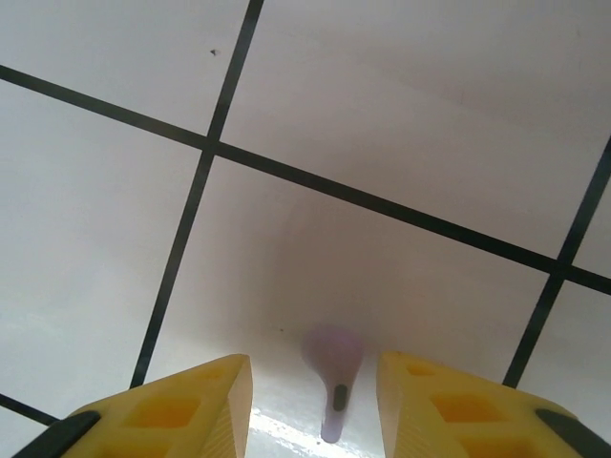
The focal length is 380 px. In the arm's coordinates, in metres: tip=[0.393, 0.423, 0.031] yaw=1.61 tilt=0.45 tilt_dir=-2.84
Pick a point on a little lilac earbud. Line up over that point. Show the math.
Little lilac earbud: at (331, 350)
Where the gripper would land: (319, 353)
Offset right in the image: about 0.004 m
Offset up in the image: about 0.001 m
Image right, in the arm's axes = (cos(yaw), sin(yaw)) = (cos(1.61), sin(1.61)) = (-0.039, 0.999)
Image up, in the arm's axes = (-sin(yaw), cos(yaw)) = (-0.999, -0.039)
Move = offset right * image right + offset up * image up = 0.004 * (-0.039, 0.999) + 0.001 * (-0.999, -0.039) = (-0.001, 0.004) m
New position = tip + move = (0.393, 0.423) + (-0.001, 0.004) = (0.392, 0.427) m
Distance to move = sqrt((-0.001)^2 + 0.004^2) = 0.004 m
Lined up before moving (within 0.02 m)? 0.004 < 0.02, so yes
